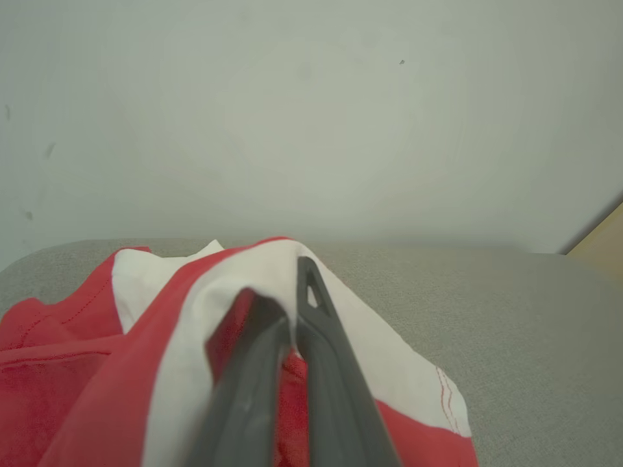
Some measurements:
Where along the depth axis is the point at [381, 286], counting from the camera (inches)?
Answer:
11.0 inches.
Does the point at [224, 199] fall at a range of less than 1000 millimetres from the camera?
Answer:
Yes.
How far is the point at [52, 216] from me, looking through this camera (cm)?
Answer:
37.5 centimetres.
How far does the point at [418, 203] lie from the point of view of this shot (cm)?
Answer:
52.8 centimetres.
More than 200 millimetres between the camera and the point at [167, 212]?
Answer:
Yes.
